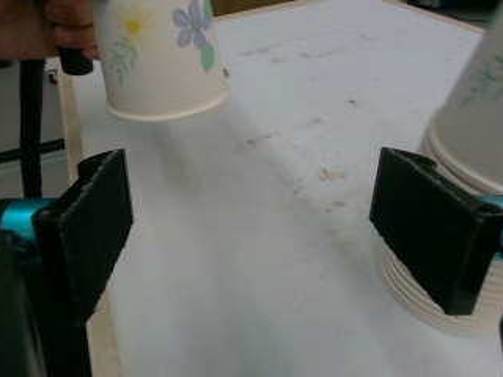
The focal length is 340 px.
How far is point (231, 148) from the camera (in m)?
0.295
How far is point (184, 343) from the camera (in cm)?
17.7
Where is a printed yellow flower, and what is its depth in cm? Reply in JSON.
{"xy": [132, 16], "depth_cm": 14.9}
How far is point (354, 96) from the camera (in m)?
0.345
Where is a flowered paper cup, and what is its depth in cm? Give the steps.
Position in the image: (162, 74)
Edges: (101, 64), (217, 47)
Apparent size = √((217 - 101)² + (64 - 47)²) = 117 px
Actual size ≈ 5.9 cm
Depth = focal length × actual size / apparent size = 340 × 5.9 / 117 = 17.1 cm
